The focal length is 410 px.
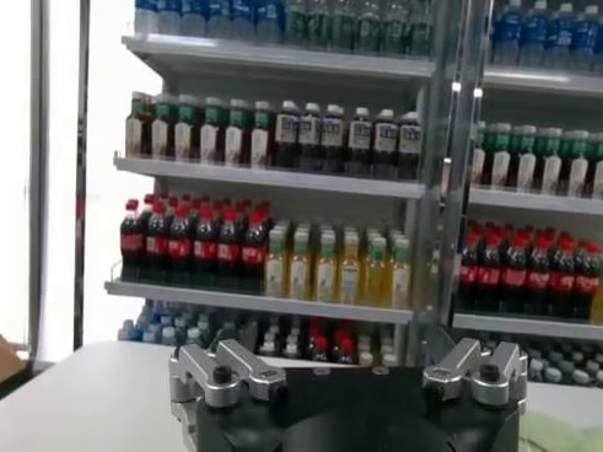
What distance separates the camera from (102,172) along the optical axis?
179.1 centimetres

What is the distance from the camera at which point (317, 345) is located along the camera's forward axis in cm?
117.2

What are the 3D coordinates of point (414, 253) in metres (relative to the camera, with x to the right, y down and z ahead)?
(0.325, 0.079, 1.148)

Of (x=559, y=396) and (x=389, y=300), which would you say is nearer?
(x=559, y=396)

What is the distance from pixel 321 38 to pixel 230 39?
26.2 centimetres

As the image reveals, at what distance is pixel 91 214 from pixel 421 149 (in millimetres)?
1440

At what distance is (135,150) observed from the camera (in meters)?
1.195

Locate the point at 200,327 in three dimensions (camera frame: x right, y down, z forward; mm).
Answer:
(-306, 309, 1245)

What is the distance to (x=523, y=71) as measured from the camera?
1.116 m

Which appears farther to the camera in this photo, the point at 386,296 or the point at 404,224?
the point at 404,224

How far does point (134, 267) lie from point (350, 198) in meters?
0.744

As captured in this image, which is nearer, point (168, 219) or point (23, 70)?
point (168, 219)

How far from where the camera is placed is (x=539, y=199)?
1.095m

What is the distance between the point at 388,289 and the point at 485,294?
11.08 inches

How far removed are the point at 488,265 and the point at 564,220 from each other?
1.709 ft

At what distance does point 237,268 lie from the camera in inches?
46.52

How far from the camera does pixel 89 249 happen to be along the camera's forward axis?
1.831 m

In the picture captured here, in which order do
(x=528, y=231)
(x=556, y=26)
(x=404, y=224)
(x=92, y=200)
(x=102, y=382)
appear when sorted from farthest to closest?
1. (x=92, y=200)
2. (x=404, y=224)
3. (x=528, y=231)
4. (x=556, y=26)
5. (x=102, y=382)

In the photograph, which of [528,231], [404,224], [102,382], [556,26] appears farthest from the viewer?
[404,224]

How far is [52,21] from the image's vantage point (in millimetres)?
1790

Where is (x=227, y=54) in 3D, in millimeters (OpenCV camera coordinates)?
(-208, -485, 1163)

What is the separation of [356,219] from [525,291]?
589 millimetres

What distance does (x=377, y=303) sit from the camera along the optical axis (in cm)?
115.8
